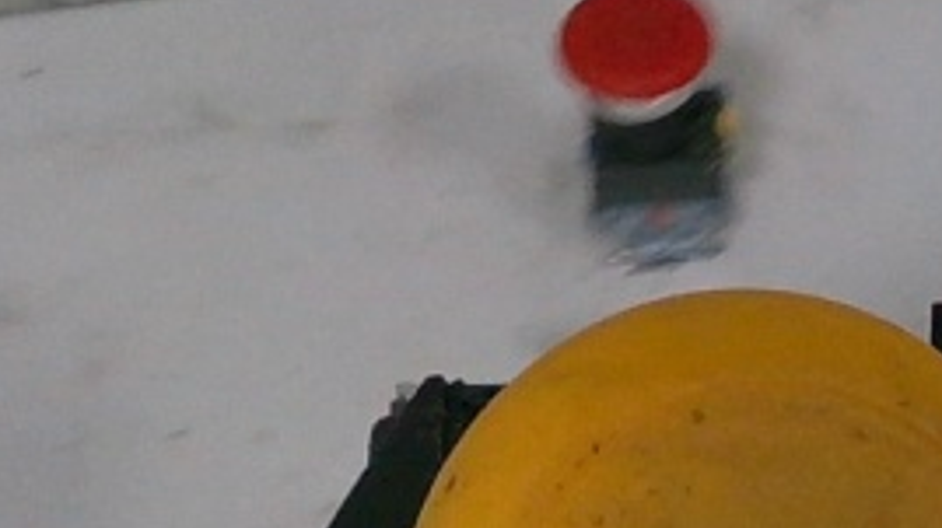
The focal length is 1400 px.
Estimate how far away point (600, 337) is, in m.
0.079
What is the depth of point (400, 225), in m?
0.405
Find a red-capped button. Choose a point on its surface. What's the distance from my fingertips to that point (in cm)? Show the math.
Where the fingertips would meet: at (645, 396), depth ≈ 10.0 cm
Red-capped button: at (639, 40), depth ≈ 33.5 cm
Forward = object depth - fingertip depth = 33.5 - 10.0 = 23.5 cm
Right of the fingertips ≈ 1.7 cm
Down from the fingertips ≈ -3.3 cm
Straight-line distance = sqrt(forward^2 + right^2 + down^2) = sqrt(23.5^2 + 1.7^2 + (-3.3)^2) = 23.8 cm
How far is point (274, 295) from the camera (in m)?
0.397
